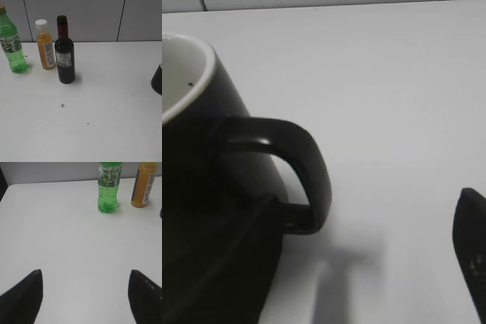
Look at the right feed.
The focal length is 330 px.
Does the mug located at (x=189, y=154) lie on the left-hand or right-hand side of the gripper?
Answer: Left
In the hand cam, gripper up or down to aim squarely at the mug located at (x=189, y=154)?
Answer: Up
